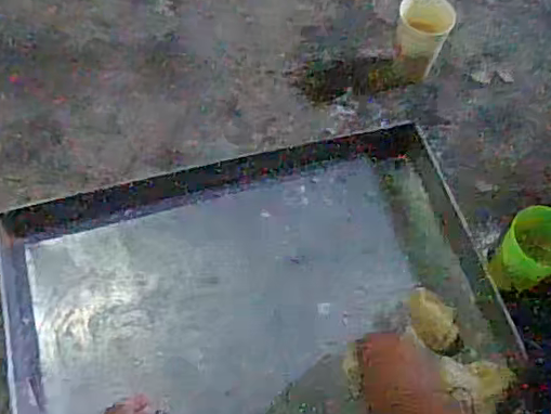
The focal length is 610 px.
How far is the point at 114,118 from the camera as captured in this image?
2.823 ft

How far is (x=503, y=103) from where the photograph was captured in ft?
2.828

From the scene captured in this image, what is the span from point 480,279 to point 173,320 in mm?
357

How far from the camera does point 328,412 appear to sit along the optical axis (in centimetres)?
66.8

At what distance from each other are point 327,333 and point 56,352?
29.2cm

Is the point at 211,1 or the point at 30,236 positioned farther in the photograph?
the point at 211,1

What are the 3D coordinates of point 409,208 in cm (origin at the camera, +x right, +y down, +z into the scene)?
(17.0, 0.2, 76.7)

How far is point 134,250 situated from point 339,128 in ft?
1.059

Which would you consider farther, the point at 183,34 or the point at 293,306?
the point at 183,34

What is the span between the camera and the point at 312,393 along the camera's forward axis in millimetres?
680

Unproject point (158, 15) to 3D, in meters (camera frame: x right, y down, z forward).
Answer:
(-0.171, -0.283, 0.933)

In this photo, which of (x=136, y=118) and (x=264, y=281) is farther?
(x=136, y=118)

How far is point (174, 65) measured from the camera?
2.955ft

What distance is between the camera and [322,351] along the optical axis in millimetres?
700

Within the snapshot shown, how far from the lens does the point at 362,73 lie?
89.0cm

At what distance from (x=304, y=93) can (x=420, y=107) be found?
0.550ft

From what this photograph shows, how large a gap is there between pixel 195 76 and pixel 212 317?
14.26 inches

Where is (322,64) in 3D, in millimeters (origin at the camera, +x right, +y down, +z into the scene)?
(69, -209, 901)

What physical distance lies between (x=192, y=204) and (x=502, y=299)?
1.268ft

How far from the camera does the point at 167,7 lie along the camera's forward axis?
3.069ft

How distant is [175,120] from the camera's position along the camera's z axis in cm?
85.5
